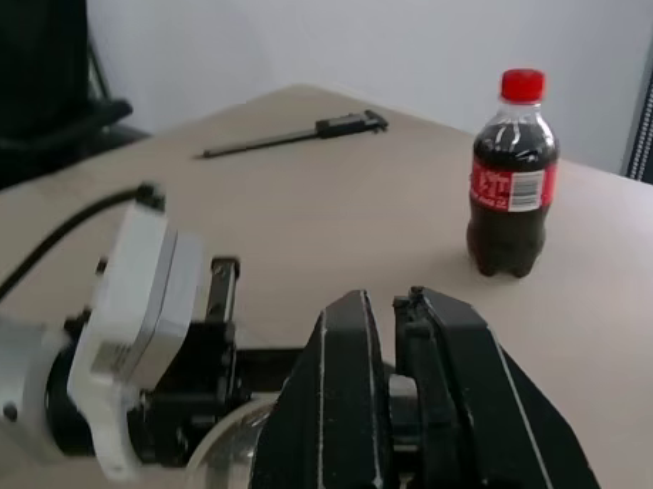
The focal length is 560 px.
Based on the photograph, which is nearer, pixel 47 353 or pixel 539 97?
pixel 47 353

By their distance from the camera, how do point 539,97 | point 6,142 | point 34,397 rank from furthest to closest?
point 6,142 → point 539,97 → point 34,397

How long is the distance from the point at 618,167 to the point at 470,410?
835mm

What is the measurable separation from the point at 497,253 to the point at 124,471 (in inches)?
11.75

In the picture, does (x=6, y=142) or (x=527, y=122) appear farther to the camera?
(x=6, y=142)

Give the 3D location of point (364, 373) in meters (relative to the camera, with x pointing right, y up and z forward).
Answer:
(0.005, -0.016, 0.067)

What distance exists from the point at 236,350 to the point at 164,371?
4.5 centimetres

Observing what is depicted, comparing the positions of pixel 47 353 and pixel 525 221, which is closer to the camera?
pixel 47 353

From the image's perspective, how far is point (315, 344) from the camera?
0.243 feet

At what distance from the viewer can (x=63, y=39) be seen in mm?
975

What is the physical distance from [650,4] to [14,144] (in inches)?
36.04

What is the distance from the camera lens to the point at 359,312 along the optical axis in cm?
7.9

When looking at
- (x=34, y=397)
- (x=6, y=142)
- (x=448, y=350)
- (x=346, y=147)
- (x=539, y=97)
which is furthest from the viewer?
(x=6, y=142)

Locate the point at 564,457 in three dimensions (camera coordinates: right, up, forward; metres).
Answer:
(0.026, -0.023, 0.060)

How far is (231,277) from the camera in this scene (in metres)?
0.290

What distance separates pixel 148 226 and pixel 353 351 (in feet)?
0.494

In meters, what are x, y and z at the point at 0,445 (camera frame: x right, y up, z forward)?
(-0.126, -0.078, 0.213)

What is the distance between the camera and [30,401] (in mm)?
210

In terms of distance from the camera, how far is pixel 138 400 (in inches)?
8.40

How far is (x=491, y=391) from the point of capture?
0.066 metres

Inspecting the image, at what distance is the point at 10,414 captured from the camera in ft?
0.681

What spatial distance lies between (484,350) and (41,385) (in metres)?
0.201

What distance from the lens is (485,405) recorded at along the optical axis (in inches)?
2.51
